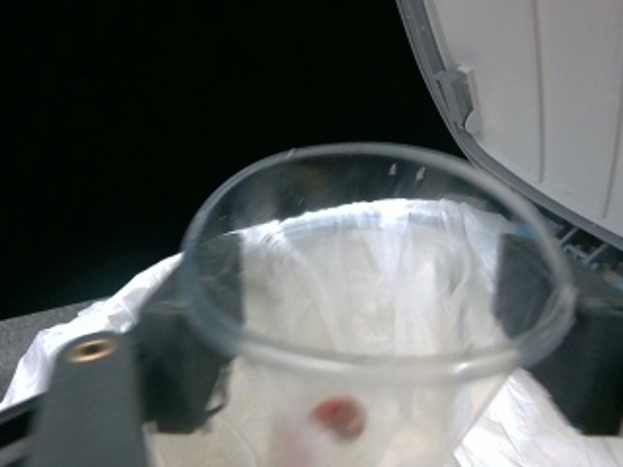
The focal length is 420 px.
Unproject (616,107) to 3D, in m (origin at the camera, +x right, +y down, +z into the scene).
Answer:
(0.104, -0.043, 0.139)

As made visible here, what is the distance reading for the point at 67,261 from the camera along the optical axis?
96.9 cm

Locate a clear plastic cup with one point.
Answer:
[378,283]

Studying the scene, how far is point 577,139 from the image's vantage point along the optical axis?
16.1cm

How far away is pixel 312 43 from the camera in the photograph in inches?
28.73

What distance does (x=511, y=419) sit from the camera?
222 mm

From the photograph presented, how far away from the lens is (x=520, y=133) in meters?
0.186

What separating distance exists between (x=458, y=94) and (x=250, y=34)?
0.606 metres

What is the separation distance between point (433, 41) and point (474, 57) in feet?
0.072

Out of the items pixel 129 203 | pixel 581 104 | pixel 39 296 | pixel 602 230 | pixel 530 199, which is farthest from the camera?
pixel 39 296

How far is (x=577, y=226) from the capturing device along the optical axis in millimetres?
182

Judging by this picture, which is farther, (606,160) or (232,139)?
(232,139)

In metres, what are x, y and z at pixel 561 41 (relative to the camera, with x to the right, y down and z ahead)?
(0.088, -0.067, 0.143)

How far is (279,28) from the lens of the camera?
712mm

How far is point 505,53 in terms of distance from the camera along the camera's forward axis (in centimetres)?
16.8

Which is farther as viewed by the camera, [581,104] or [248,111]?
[248,111]

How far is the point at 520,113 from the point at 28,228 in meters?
0.996

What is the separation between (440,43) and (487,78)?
0.029 m
